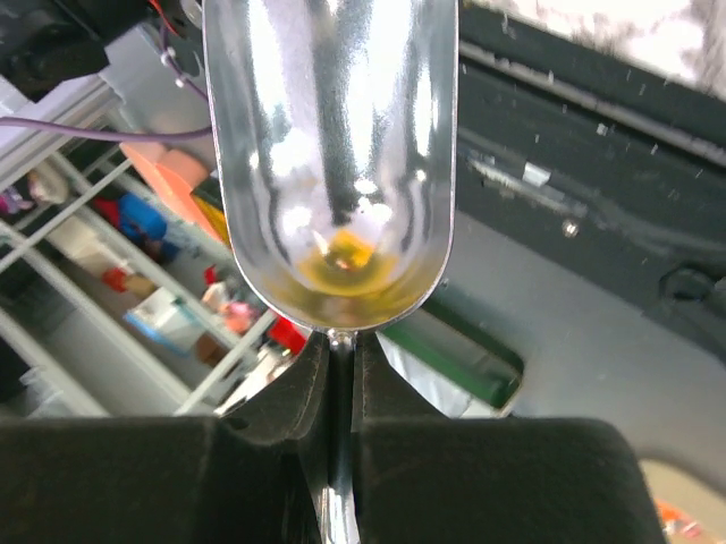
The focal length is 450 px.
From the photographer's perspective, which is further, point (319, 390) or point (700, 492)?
point (700, 492)

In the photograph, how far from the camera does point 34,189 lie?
1.979 m

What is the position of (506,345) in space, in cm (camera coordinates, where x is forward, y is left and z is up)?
(49.2, -15.6, -7.8)

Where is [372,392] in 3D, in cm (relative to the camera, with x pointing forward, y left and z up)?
(8.6, -0.1, -2.3)

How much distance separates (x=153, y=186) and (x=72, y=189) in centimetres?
175.0

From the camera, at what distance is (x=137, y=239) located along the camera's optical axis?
2410 millimetres

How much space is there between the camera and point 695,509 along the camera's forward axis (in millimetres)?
419

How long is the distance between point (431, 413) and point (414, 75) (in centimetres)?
8.4

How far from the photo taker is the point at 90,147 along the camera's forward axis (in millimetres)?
2338

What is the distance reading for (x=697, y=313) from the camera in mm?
271

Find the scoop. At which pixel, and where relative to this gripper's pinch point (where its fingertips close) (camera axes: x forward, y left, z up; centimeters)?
(329, 147), offset (-2.8, 0.4, 5.4)

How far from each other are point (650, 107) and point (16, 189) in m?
2.467

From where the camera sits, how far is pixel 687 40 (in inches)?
6.78

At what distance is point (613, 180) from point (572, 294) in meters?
0.122

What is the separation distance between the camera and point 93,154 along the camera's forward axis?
7.783 feet

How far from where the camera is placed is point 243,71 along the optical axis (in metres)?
0.111

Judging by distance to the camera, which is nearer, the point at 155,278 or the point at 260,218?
the point at 260,218

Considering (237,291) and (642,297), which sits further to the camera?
(237,291)
